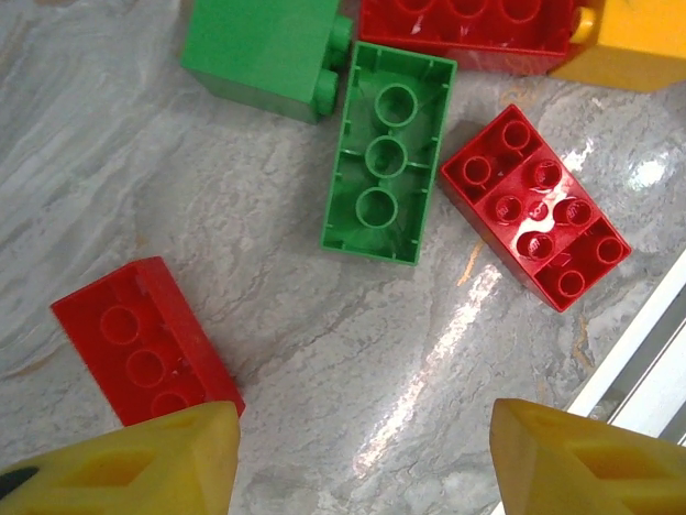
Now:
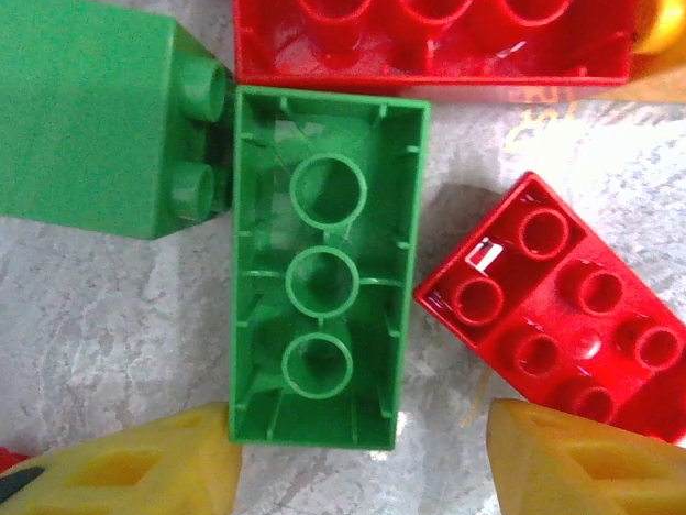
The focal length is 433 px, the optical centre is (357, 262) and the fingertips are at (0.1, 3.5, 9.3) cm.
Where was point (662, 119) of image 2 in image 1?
[595, 95]
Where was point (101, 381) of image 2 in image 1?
[226, 224]
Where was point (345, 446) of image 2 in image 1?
[388, 259]
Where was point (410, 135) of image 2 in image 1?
[444, 79]
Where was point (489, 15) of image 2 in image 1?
[494, 16]
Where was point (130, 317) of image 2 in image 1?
[253, 183]
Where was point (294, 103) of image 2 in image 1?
[383, 55]
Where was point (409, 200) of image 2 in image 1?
[440, 112]
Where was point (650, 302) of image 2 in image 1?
[576, 186]
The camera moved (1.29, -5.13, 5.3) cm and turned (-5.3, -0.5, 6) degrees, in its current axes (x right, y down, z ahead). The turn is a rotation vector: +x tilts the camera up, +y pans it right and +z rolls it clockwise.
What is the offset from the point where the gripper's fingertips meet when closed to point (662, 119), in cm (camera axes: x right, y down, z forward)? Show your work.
In image 1: (595, 95)
Lens distortion: small
Corrected for the turn = (595, 95) rotated by (5.3, 0.5, -6) degrees = (589, 20)
Disparity in y = 20 − 119 = -99 px
Pixels from centre = 20 − 262 = -242 px
Depth = (focal length × move down − pixels from centre × move ahead) ÷ disparity = (433 × (-5.13) − (-242) × 5.3) ÷ (-99) = (-2221.29 − (-1282.6)) ÷ (-99) = -938.69 ÷ (-99) = 9.5 cm
Right of the camera = (x − centre x) × depth ÷ focal length = (662 − 357) × 9.5 ÷ 433 = 6.7 cm
Down from the camera = (y − centre y) × depth ÷ focal length = (119 − 262) × 9.5 ÷ 433 = -3.1 cm
Offset = (right, down, depth) − fingertips = (6.7, -3.1, 9.5) − (0.1, 3.5, 9.3) = (6.6, -6.6, 0.2) cm
Between the fingers? no
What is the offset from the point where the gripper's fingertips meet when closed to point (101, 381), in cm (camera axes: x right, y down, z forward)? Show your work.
In image 1: (226, 224)
Lens distortion: small
Corrected for the turn = (226, 224) rotated by (5.3, 0.5, -6) degrees = (223, 197)
Disparity in y = 197 − 381 = -184 px
Pixels from centre = 197 − 262 = -65 px
Depth = (focal length × move down − pixels from centre × move ahead) ÷ disparity = (433 × (-5.13) − (-65) × 5.3) ÷ (-184) = (-2221.29 − (-344.5)) ÷ (-184) = -1876.79 ÷ (-184) = 10.2 cm
Right of the camera = (x − centre x) × depth ÷ focal length = (101 − 357) × 10.2 ÷ 433 = -6.0 cm
Down from the camera = (y − centre y) × depth ÷ focal length = (381 − 262) × 10.2 ÷ 433 = 2.8 cm
Offset = (right, down, depth) − fingertips = (-6.0, 2.8, 10.2) − (0.1, 3.5, 9.3) = (-6.1, -0.7, 0.9) cm
Between the fingers? no
